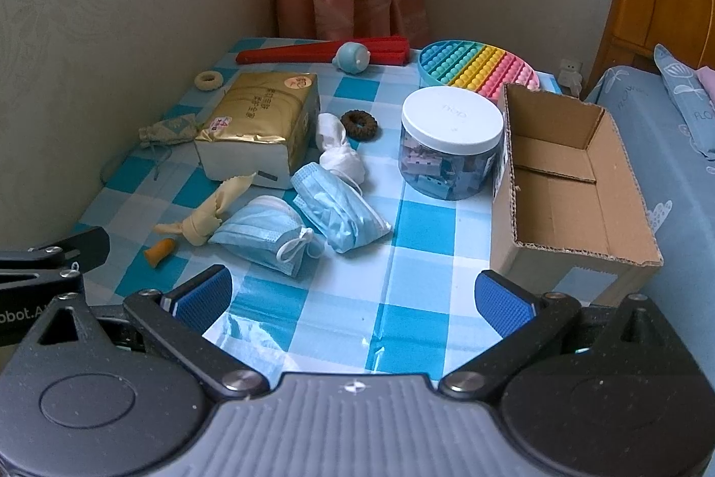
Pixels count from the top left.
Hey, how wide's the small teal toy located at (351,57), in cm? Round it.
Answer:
Roughly 5 cm.
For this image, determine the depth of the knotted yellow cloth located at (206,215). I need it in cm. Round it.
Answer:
Roughly 30 cm from the viewpoint.
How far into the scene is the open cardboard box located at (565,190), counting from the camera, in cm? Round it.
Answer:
Around 36 cm.
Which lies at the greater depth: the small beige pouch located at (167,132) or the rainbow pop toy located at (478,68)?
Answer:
It would be the rainbow pop toy.
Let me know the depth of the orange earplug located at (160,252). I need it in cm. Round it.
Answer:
Around 29 cm.
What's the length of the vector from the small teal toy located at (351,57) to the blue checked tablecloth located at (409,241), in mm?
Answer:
It comes to 294 mm.
